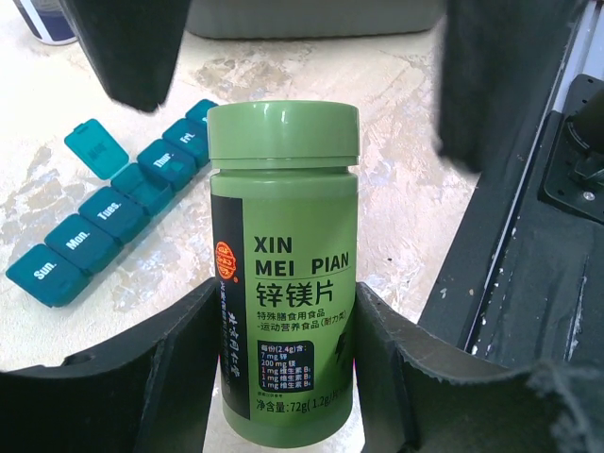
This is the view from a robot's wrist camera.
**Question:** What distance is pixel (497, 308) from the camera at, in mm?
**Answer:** That's 273mm.

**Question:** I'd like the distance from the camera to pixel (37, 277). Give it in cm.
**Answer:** Looks like 23.2cm.

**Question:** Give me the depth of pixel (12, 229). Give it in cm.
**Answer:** Pixel (12, 229) sits about 27.1cm away.

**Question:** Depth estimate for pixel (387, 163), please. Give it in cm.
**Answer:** Maybe 33.7cm.

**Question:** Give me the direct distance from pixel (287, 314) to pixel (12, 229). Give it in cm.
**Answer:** It's about 27.1cm.

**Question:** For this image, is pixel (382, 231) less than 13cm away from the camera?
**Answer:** no

